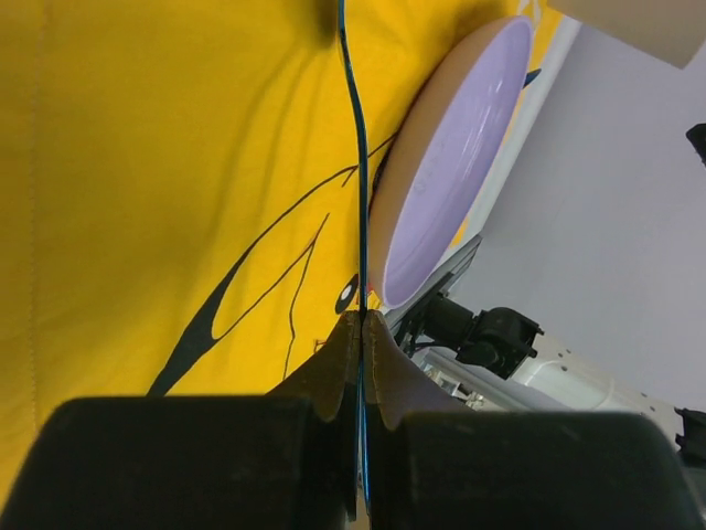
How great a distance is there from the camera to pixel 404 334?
0.547m

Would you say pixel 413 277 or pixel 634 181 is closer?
pixel 413 277

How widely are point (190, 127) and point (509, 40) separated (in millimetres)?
229

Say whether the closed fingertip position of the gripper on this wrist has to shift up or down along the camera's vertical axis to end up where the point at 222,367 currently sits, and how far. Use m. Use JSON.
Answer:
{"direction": "down", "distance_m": 0.026}

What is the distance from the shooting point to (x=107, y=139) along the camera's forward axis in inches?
3.66

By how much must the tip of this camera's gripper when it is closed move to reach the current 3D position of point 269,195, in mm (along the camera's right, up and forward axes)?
(-33, 44, 7)

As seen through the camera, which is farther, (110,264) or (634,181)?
(634,181)

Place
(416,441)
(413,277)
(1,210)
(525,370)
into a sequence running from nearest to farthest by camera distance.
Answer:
(416,441) < (1,210) < (413,277) < (525,370)

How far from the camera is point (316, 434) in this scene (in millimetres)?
43

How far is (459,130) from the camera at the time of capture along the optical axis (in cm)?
32.2

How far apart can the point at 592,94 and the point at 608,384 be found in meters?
0.485

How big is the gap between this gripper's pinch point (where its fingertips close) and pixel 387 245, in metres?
0.081

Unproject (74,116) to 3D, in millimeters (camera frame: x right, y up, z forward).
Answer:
(-56, 30, 85)

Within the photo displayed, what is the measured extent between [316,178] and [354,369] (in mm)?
105

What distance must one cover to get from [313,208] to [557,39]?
0.495 m

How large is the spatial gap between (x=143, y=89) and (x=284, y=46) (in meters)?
0.047

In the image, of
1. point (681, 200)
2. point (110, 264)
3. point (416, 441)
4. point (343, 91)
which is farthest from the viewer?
point (681, 200)

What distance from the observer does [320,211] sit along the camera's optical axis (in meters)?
0.197

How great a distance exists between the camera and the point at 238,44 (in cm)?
11.0

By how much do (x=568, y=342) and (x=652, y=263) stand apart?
0.719 feet

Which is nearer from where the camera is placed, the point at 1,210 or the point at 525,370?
the point at 1,210

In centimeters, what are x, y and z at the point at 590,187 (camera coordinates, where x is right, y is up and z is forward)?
(41.5, 14.1, 76.5)

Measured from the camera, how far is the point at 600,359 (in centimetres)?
85.7

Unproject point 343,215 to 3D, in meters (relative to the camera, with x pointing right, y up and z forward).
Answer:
(-0.008, 0.025, 0.220)

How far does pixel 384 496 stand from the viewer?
0.188 feet

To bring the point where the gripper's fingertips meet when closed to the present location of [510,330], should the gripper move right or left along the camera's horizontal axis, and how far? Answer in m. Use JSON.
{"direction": "right", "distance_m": 0.197}

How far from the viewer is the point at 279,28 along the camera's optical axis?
0.120m
